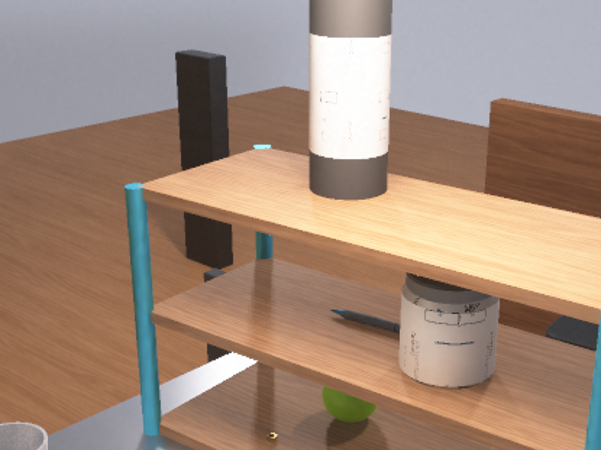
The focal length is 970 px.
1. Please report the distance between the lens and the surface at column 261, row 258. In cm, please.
Approximately 113.4 cm.
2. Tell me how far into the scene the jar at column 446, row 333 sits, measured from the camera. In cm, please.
The camera is 81.3 cm from the jar at column 446, row 333.
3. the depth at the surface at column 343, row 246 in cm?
Approximately 81.3 cm.
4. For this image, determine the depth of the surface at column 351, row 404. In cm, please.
It's 100.7 cm away.
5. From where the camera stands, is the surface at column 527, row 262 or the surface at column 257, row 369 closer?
The surface at column 527, row 262, I think.
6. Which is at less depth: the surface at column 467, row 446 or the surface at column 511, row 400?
The surface at column 511, row 400 is the nearer one.
